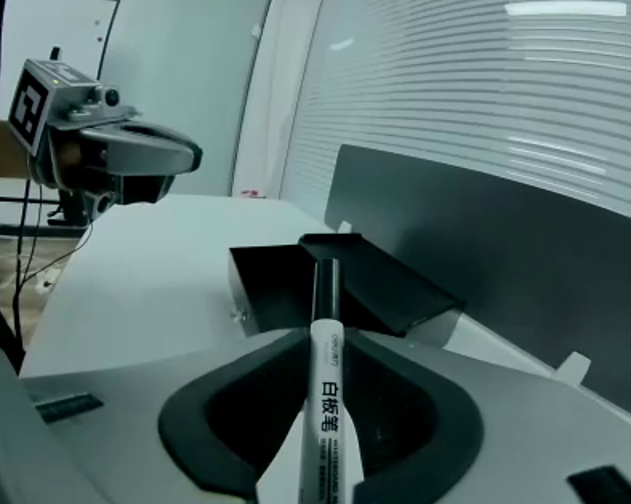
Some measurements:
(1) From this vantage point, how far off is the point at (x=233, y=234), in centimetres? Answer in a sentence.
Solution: From the lens, the point at (x=233, y=234) is about 53.7 centimetres away.
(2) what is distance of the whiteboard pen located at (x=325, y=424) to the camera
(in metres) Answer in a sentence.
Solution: The whiteboard pen located at (x=325, y=424) has a depth from the camera of 0.095 metres.
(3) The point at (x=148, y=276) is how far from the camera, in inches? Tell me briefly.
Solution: The point at (x=148, y=276) sits 13.1 inches from the camera.
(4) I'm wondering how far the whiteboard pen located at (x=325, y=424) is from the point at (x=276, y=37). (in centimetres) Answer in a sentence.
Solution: Measured in 3D, the distance from the point at (x=276, y=37) to the whiteboard pen located at (x=325, y=424) is 199.3 centimetres.
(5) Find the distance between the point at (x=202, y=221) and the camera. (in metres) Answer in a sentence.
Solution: Relative to the camera, the point at (x=202, y=221) sits at a depth of 0.566 metres.
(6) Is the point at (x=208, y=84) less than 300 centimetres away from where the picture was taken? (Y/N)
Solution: Y
